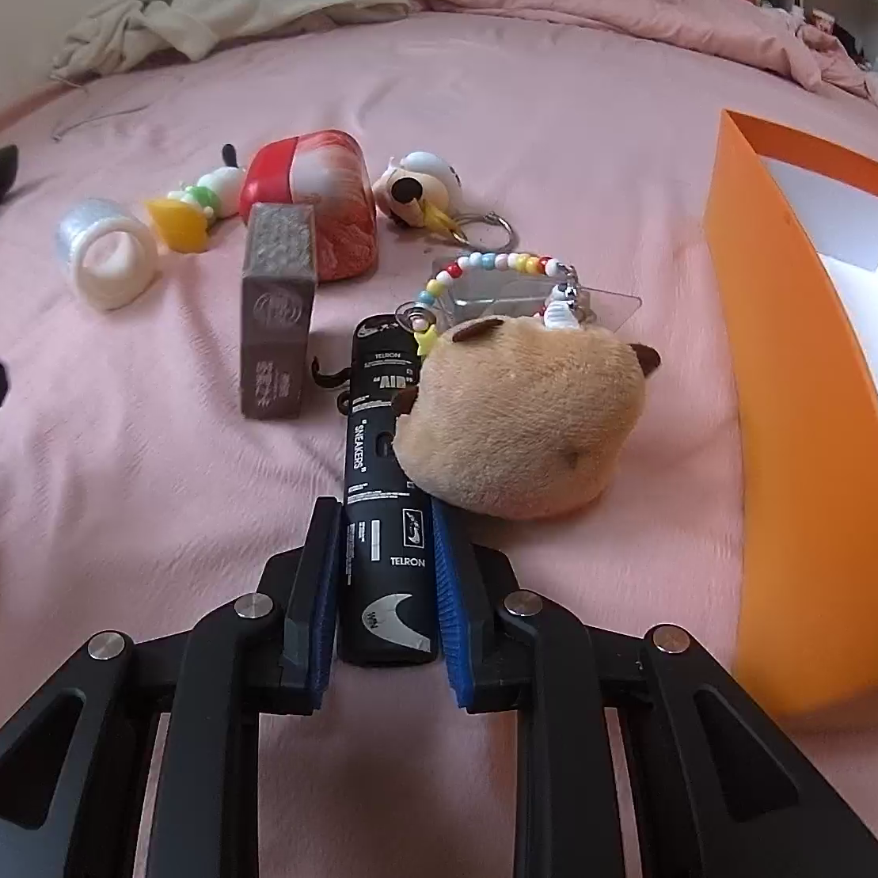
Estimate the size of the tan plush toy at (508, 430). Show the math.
Physical span ~ 4.6 cm
Endpoints: (469, 511), (566, 312)
Span in the image = sqrt((566 - 469)**2 + (511 - 312)**2) = 221 px
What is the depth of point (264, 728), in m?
0.09
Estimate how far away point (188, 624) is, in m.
0.10
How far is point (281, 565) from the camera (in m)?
0.09
